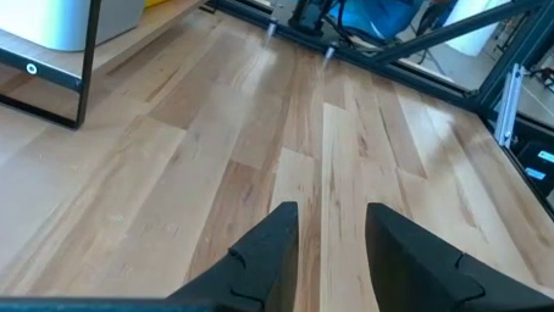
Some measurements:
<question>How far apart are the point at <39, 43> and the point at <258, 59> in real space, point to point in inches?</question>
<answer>About 11.9 inches</answer>
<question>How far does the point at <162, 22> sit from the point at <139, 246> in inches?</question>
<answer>About 10.5 inches</answer>
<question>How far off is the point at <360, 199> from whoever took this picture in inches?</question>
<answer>About 14.6 inches</answer>
